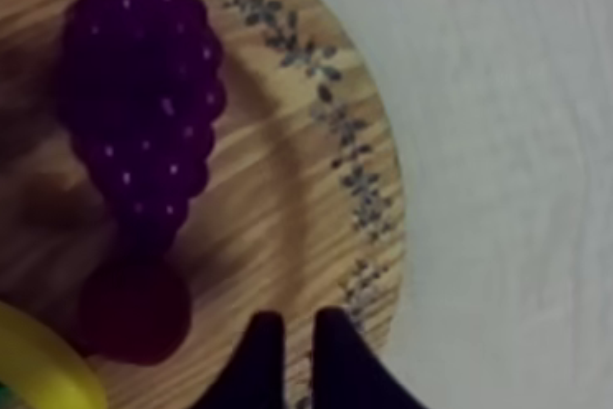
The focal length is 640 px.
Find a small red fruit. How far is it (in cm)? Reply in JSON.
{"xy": [131, 312], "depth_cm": 28.5}
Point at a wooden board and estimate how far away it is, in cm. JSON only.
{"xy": [276, 211], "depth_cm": 30.4}
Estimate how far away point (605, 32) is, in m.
0.36
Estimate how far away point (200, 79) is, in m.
0.29
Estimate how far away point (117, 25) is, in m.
0.28
